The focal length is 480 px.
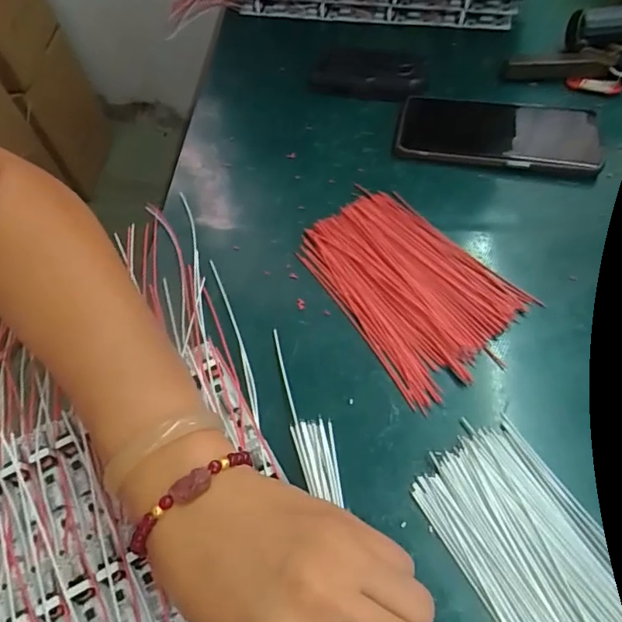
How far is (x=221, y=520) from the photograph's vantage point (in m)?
0.20

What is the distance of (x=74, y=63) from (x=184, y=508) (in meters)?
1.55

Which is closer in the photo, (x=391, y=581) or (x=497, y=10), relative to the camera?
(x=391, y=581)

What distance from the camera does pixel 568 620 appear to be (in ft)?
0.75

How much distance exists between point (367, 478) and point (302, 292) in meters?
0.13

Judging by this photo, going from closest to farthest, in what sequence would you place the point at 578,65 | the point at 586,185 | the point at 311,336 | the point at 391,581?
the point at 391,581 → the point at 311,336 → the point at 586,185 → the point at 578,65

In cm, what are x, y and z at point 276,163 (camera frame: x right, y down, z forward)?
(-2.9, -12.6, 41.3)

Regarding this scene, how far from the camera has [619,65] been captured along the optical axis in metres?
0.42

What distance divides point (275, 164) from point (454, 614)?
0.34 metres

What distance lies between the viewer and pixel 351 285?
0.34 m

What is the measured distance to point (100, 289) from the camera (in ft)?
0.88

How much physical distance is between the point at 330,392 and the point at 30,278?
0.600ft

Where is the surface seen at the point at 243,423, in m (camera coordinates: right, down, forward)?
(-0.040, 0.066, 0.287)

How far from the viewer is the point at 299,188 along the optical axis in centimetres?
39.6

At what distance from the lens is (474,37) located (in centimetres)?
48.6

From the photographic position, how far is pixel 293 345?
321mm

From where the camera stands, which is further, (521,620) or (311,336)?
(311,336)

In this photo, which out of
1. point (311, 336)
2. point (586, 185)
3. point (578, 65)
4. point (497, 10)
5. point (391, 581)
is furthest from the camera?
point (497, 10)

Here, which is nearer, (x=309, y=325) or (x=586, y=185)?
(x=309, y=325)

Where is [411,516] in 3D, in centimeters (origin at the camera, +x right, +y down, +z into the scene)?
(5.4, 11.0, 25.9)

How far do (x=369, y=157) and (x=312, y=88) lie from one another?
4.45 inches

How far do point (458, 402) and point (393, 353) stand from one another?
49 mm

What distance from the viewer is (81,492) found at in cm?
26.5
